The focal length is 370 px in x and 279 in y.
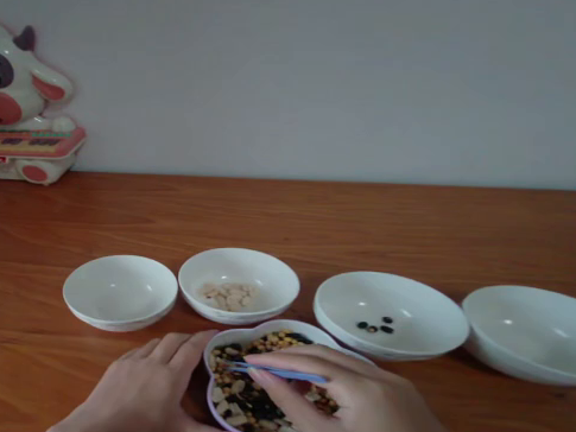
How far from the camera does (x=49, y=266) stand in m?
0.412

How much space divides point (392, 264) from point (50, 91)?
1.949 ft

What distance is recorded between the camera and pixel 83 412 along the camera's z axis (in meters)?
0.224

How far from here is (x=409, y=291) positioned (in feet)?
1.406

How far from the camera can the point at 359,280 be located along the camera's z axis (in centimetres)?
41.9

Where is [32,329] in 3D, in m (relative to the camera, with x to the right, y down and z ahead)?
(-0.259, 0.157, 0.316)

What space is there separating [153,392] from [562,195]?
2.282 feet

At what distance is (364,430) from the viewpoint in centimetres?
22.8

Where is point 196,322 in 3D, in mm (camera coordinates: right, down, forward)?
(-87, 147, 376)

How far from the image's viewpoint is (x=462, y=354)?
15.67 inches

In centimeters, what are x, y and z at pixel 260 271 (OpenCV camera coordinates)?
(-2.6, 7.8, 41.9)

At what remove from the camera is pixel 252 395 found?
29.4 cm

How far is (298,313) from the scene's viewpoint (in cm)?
42.9

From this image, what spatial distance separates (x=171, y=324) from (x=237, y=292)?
8.9cm

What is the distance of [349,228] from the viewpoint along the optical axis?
59.2 cm
